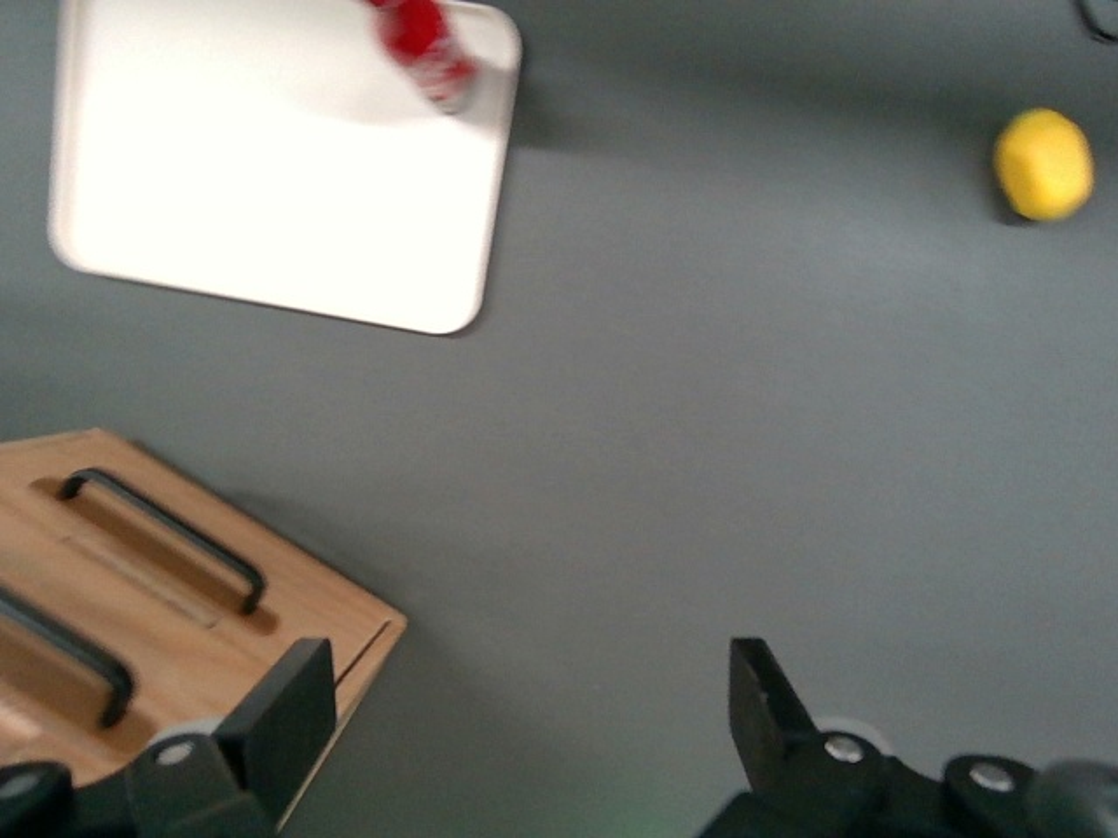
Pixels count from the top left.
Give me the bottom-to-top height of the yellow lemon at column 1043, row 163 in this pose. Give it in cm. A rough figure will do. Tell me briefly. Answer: The yellow lemon at column 1043, row 163 stands 5cm high.
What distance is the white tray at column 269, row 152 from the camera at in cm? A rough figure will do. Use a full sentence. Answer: The image puts the white tray at column 269, row 152 at a depth of 57cm.
